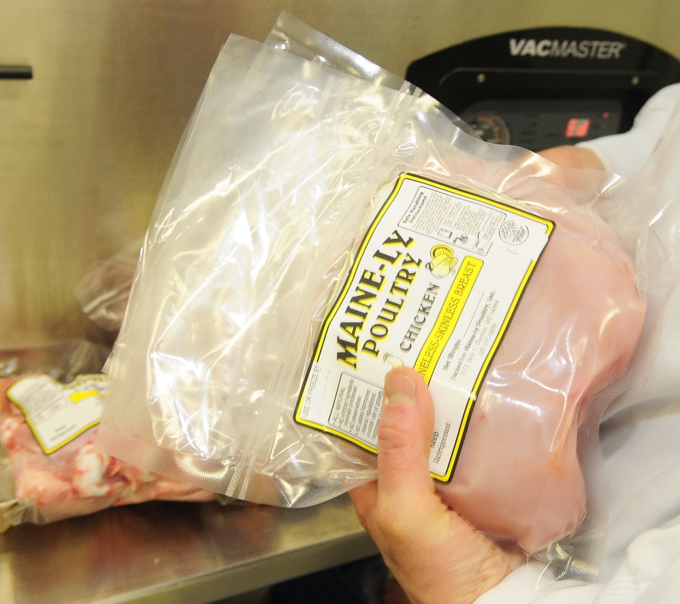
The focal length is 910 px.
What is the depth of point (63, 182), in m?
0.640
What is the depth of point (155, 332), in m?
0.523
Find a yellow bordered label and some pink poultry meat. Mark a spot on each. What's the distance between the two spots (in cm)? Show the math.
Yellow bordered label: pixel (436, 326), depth ≈ 47.5 cm
Pink poultry meat: pixel (548, 376), depth ≈ 47.3 cm
Gap in the image plane ≈ 6.3 cm
Depth gap = 47.5 − 47.3 = 0.2 cm
Total distance = √(gap in the image plane² + depth gap²) = √(6.3² + 0.2²) = 6.3 cm
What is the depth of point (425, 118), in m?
0.551
